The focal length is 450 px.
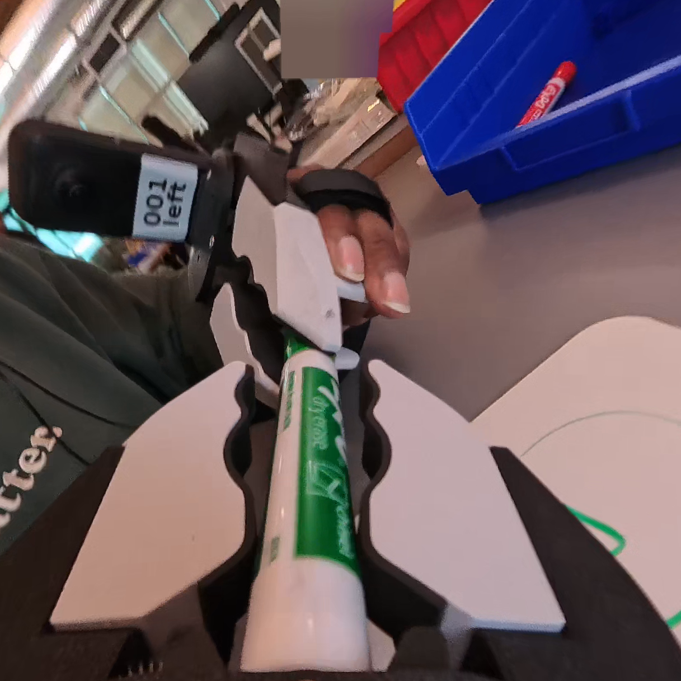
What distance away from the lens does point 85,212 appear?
0.675 ft

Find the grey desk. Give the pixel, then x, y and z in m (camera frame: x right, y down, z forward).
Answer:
[583,264], at (0.135, -0.039, 0.274)

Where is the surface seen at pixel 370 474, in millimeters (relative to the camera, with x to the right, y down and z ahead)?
(6, 33, 105)

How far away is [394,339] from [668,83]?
0.20m

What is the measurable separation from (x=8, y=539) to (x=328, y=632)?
0.21 m

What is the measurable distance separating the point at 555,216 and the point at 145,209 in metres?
0.26

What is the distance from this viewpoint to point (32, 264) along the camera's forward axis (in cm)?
33.3

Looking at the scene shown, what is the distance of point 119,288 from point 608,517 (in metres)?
0.38

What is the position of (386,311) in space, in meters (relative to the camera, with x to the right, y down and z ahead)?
(0.015, -0.008, 0.161)

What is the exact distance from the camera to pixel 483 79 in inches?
16.91

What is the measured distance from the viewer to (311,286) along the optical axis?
13.9 centimetres

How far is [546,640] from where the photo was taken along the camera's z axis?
5.8 cm

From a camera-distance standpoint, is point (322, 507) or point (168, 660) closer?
point (168, 660)

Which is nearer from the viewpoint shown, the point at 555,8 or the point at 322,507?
the point at 322,507

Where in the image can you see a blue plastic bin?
(676, 50)

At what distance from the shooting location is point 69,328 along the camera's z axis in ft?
1.06

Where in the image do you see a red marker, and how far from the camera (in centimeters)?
(547, 95), 44.6 centimeters

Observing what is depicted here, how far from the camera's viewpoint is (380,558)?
6.7 centimetres

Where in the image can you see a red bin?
(461, 26)

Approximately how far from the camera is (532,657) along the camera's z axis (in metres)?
0.06
